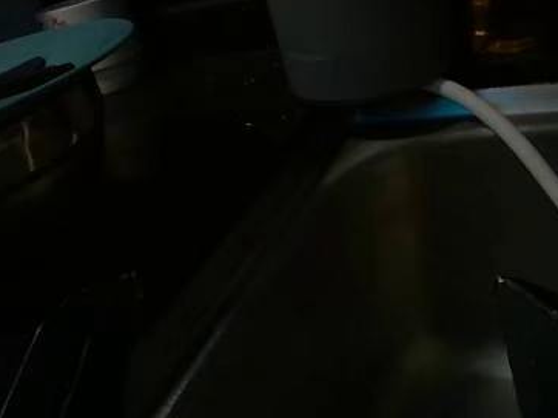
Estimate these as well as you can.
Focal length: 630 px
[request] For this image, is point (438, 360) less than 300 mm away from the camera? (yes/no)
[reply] no
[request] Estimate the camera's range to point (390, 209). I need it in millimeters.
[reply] That's 391 mm.
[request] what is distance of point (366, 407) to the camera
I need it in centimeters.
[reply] The camera is 40.4 cm from point (366, 407).
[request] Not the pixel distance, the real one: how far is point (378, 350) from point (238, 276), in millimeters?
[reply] Best guess: 166 mm.
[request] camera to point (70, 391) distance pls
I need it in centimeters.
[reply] Maybe 7.2 cm.
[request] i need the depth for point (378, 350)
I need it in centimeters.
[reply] Roughly 41.7 cm from the viewpoint.
